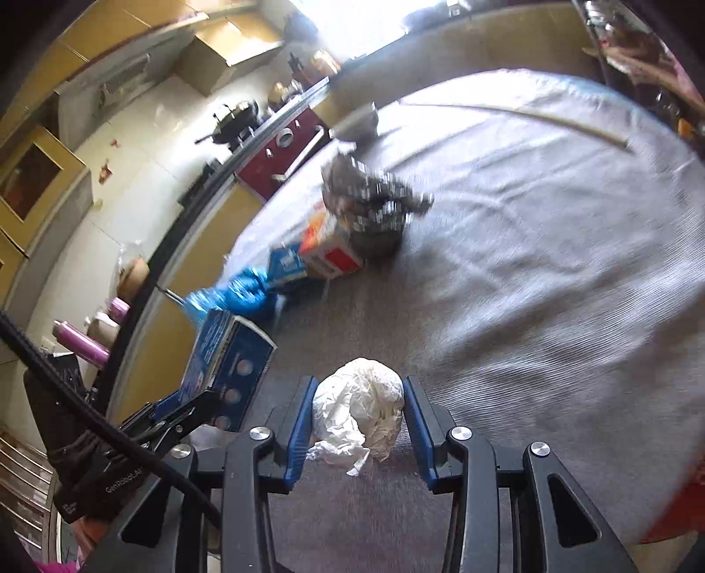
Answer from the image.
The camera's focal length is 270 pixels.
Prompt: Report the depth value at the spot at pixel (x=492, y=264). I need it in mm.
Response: 171 millimeters.

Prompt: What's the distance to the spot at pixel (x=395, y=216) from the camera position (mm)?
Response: 203 millimeters.

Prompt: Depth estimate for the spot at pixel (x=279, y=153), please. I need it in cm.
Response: 85.5 centimeters.

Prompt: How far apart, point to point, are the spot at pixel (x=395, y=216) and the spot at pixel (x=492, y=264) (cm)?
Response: 8.3 centimeters.

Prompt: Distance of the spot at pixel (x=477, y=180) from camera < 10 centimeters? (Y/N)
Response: N.

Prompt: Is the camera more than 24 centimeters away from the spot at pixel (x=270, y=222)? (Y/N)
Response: Y.

